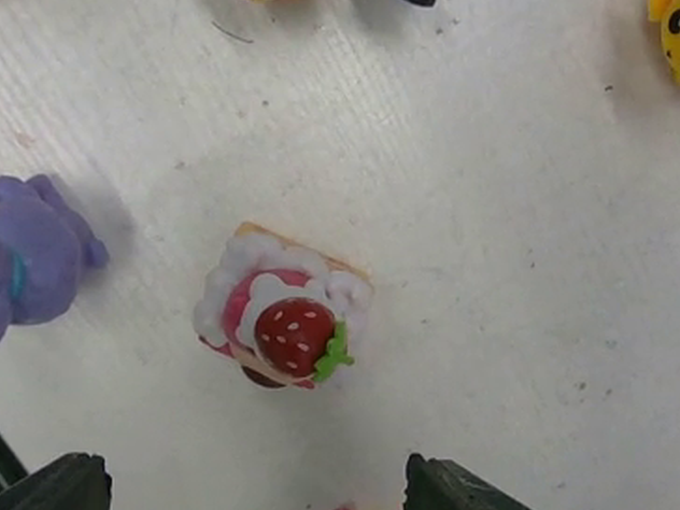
Suppose a light puff of air blows the strawberry cake toy at x=284, y=312 slightly toward the camera's left. Do the strawberry cake toy at x=284, y=312 and the purple toy at x=4, y=256 end up further apart or closer together?
closer together
If I exchange the positions of the purple toy at x=4, y=256 and the strawberry cake toy at x=284, y=312, which way does the strawberry cake toy at x=284, y=312 travel in this photo, left or right?
left
